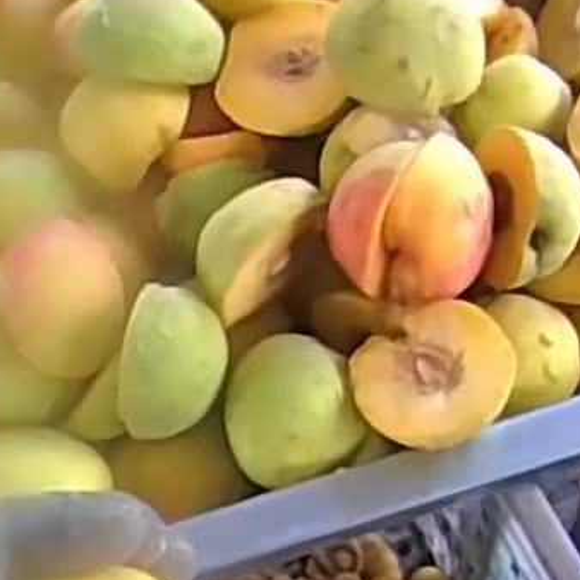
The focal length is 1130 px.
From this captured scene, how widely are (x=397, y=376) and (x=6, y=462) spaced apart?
0.15m

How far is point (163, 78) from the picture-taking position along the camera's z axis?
0.48 metres

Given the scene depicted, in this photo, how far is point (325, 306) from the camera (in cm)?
46.0

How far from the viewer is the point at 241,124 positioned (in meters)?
0.48

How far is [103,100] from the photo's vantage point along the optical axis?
478mm

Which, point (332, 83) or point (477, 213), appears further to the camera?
point (332, 83)

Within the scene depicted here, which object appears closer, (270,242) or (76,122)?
(270,242)

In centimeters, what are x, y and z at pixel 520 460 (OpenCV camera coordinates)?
(8.6, 6.4, 41.3)

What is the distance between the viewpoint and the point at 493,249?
17.17 inches

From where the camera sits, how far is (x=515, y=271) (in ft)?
1.40

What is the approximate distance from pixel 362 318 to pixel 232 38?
13.7 cm

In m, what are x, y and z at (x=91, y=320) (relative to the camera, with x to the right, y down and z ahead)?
(-0.073, 0.012, 0.431)

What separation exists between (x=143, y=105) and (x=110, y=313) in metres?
0.09

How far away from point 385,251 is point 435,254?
2.1cm

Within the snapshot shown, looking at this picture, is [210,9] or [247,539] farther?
[210,9]

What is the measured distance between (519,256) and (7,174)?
20.7 centimetres

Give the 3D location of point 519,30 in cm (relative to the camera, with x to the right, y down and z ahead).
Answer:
(10.1, -11.4, 49.6)

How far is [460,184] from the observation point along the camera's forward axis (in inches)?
16.29

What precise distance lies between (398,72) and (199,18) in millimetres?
92

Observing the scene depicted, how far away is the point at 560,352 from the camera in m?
0.44

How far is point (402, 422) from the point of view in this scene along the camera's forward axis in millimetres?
401
